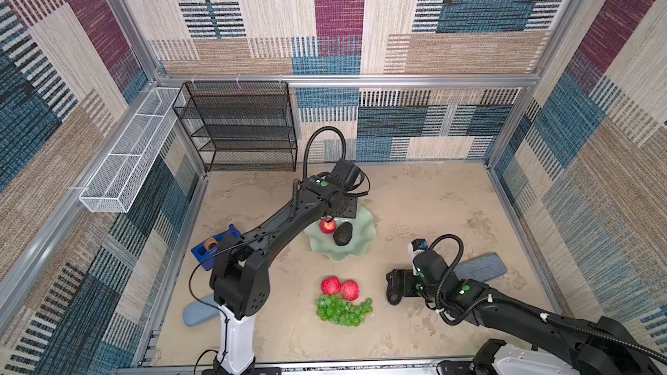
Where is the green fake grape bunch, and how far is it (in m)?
(333, 308), 0.827 m
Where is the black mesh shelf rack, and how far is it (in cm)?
(236, 125), 113.1 cm
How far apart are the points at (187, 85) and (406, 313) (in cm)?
95.4
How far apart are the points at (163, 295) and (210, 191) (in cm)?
39.7
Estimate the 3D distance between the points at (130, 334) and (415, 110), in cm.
112.8
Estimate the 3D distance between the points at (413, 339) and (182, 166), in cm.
98.2
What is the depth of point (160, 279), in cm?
97.3
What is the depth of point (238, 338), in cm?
57.6
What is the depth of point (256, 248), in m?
0.509
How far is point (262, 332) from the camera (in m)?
0.833
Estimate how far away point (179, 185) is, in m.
1.100
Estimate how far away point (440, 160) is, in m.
1.272
